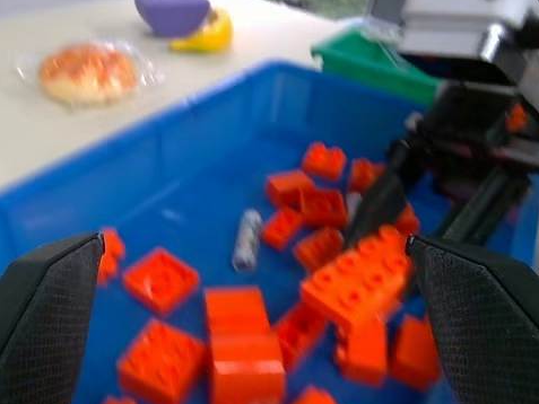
If the arm picks up objects in order from the right of the image to the left, which does it grab first, the silver-grey battery @ (244, 260) or the orange brick @ (162, 365)?
[A] the silver-grey battery [B] the orange brick
-> A
Which sideways nudge to the orange brick @ (162, 365) is the risky one with the silver-grey battery @ (244, 260) nearby, left or right from the camera's view?
[A] right [B] left
-> A
